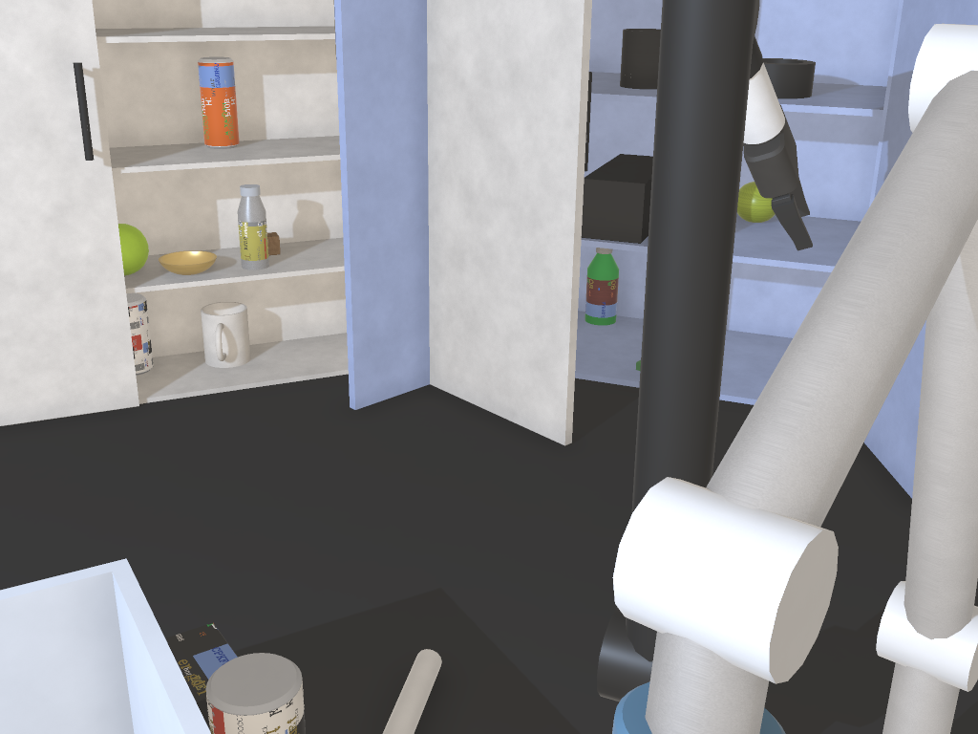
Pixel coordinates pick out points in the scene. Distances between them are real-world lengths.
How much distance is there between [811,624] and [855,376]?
10.5cm

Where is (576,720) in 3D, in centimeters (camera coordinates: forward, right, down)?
(94.5, 7.9, 31.9)

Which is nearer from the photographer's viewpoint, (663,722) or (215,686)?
(663,722)

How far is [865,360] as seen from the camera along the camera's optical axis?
0.444m

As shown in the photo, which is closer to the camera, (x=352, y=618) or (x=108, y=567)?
(x=108, y=567)

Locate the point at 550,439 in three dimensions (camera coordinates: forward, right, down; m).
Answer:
(1.494, 0.088, 0.103)

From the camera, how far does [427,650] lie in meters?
0.996

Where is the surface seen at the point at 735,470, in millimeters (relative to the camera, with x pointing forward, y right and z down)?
(423, 100, 42)

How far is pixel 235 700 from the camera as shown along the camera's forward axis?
0.798 m

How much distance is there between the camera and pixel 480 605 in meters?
1.111

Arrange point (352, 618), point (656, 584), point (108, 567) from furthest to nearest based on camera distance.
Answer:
1. point (352, 618)
2. point (108, 567)
3. point (656, 584)

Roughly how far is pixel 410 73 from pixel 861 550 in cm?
87.5

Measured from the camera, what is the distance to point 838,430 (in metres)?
0.429

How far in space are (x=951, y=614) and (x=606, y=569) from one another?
1.570ft

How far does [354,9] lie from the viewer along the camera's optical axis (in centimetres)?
138.9

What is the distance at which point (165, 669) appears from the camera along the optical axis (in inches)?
25.91

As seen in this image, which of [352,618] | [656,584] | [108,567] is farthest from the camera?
[352,618]

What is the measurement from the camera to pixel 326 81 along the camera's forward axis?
5.664ft

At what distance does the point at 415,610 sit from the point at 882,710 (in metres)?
0.464

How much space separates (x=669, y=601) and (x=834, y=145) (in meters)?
1.521

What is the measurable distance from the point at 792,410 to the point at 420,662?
63.4 centimetres

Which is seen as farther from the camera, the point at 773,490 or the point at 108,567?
the point at 108,567

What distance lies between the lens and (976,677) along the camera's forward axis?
2.574 ft
